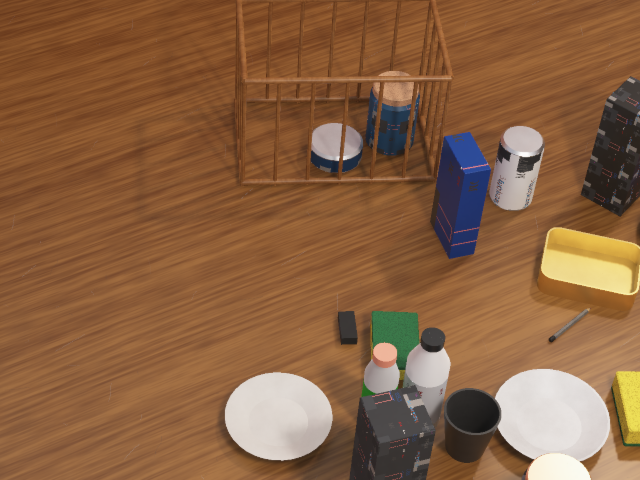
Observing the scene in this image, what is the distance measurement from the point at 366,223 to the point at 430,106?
22.5 centimetres

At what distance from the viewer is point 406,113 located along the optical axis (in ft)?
6.984

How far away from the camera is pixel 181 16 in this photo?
7.897 feet

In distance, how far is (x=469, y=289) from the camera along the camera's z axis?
6.600 ft

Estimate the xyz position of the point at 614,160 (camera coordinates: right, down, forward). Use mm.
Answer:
(438, -118, 2073)

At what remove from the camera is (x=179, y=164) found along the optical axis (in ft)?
7.071

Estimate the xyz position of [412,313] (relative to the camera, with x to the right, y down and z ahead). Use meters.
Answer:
(0.128, 0.102, 1.936)

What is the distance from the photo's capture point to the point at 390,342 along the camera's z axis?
1898 millimetres

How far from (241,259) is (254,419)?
0.288 m

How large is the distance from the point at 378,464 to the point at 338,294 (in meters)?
0.418

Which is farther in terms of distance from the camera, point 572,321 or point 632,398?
point 572,321

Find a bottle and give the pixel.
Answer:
(429, 371)

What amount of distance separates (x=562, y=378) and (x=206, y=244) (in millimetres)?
549

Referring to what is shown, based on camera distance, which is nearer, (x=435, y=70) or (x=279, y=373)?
(x=279, y=373)

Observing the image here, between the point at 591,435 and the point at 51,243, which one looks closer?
the point at 591,435

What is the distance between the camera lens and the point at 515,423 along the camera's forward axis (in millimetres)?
1846

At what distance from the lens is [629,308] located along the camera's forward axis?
2.000 metres

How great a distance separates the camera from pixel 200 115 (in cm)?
223.5

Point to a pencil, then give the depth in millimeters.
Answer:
(568, 325), 1966 millimeters
